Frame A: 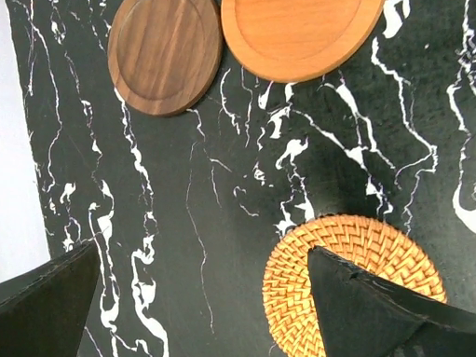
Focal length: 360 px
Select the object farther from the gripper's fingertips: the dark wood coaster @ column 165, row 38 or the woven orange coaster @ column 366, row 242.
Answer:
The dark wood coaster.
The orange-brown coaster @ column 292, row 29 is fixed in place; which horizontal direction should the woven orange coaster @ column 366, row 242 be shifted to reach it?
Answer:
Left.
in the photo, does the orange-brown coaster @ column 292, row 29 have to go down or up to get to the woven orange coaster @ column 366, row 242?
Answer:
Down.
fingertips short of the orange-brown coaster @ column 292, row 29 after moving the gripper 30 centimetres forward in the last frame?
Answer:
No.
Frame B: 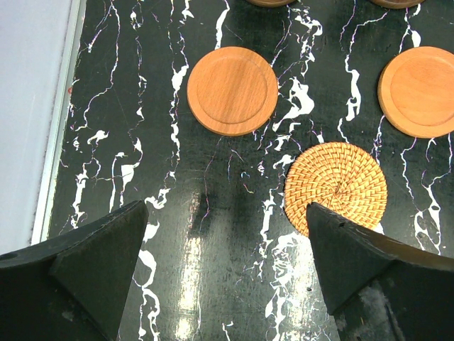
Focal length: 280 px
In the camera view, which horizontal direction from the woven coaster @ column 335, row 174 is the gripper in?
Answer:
Left.
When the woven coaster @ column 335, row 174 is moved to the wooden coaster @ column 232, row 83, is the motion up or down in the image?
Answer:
Up.
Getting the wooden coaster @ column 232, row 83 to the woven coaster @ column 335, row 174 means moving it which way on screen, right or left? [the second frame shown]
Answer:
Right.
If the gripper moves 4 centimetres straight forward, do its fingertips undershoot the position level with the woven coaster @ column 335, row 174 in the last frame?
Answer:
Yes.
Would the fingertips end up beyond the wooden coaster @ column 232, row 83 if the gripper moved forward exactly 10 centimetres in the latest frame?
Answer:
No.
